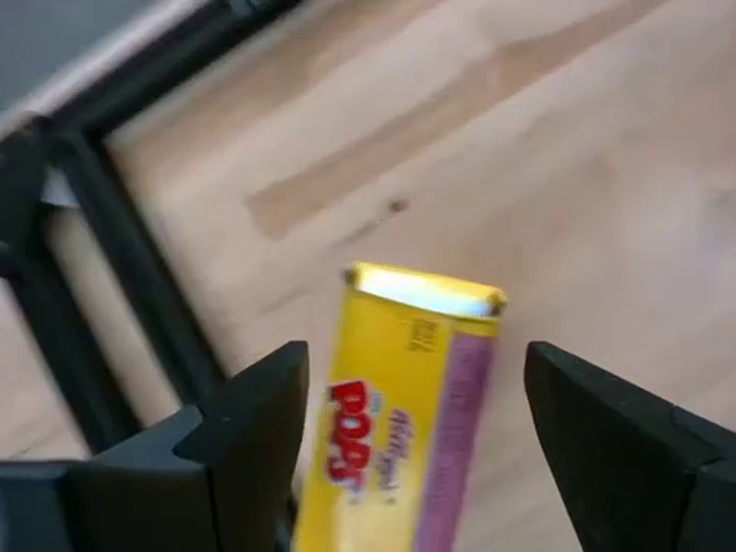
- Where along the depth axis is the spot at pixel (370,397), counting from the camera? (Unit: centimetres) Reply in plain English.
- From the viewpoint of this photo, the spot at pixel (370,397) is 11.3 cm away.
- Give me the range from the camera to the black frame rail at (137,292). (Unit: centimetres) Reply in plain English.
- The depth of the black frame rail at (137,292) is 24.4 cm.
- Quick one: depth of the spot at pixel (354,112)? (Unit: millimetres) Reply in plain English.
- The camera sees the spot at pixel (354,112) at a depth of 241 mm.
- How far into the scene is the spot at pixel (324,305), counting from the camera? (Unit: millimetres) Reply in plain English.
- The range from the camera to the spot at pixel (324,305) is 242 mm.
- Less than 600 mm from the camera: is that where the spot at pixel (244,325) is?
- Yes.
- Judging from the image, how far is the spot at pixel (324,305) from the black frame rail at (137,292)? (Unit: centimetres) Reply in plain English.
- The real-world distance between the spot at pixel (324,305) and the black frame rail at (137,292) is approximately 9.2 cm.
